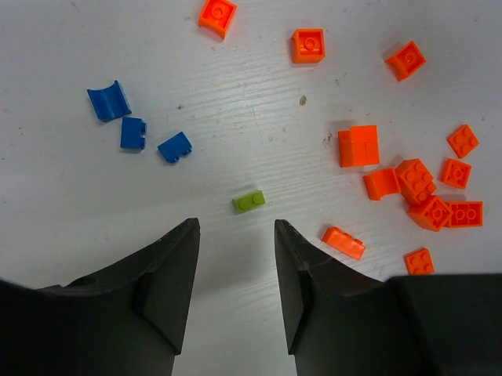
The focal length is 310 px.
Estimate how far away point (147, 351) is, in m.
0.076
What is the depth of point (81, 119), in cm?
16.0
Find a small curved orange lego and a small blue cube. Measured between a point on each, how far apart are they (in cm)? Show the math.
Small curved orange lego: at (409, 59), depth ≈ 18.2 cm
Small blue cube: at (176, 146), depth ≈ 16.2 cm
Difference across the image ≈ 14.5 cm
Depth difference = 18.2 − 16.2 = 2.0 cm
Straight-line distance = √(difference across the image² + depth difference²) = √(14.5² + 2.0²) = 14.6 cm
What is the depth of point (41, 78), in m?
0.156
